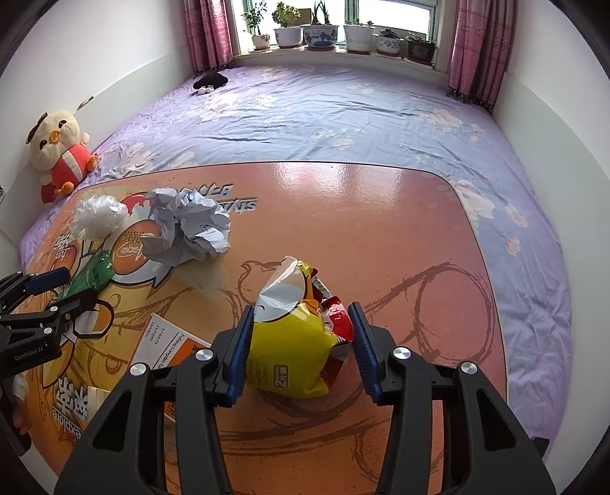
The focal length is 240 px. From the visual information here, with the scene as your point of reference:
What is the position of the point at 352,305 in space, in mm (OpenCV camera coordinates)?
(24, 27, 112)

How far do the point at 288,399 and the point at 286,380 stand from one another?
0.023 m

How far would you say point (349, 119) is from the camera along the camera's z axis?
785mm

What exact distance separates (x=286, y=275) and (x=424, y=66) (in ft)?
5.158

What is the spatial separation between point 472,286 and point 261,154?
0.666m

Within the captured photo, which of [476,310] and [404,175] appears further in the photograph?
[404,175]

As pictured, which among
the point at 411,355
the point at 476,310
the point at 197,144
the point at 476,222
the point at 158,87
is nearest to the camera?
the point at 411,355

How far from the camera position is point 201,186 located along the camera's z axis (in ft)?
0.679

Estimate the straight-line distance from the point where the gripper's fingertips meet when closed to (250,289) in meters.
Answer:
0.038

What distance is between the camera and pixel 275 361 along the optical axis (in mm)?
90

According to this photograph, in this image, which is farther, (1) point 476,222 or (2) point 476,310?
(1) point 476,222

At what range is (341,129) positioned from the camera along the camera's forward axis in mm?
739

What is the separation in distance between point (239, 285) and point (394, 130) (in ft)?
2.798

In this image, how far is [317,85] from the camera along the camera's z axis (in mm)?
1013

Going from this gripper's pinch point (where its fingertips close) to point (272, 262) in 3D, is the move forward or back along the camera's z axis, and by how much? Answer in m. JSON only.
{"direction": "forward", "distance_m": 0.023}

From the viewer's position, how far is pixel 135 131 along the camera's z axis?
91.0 centimetres

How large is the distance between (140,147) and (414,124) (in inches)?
46.46

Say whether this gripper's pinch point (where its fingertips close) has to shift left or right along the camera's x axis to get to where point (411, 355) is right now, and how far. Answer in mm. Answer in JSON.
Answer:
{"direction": "right", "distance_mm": 37}

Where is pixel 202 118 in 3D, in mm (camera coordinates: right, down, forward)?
(-472, -614, 886)

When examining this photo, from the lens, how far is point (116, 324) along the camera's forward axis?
4.96 inches

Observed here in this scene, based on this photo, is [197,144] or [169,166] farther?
[197,144]

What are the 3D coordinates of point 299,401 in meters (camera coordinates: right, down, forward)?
(-0.003, 0.076, 0.101)

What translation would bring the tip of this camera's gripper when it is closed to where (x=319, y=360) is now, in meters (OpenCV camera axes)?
(0.005, 0.010, -0.038)

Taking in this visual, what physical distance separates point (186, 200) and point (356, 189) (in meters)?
0.132

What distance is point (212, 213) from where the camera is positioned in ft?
0.514

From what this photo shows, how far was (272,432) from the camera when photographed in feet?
0.300

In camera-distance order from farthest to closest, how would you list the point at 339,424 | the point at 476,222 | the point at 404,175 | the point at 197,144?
the point at 197,144 → the point at 476,222 → the point at 404,175 → the point at 339,424
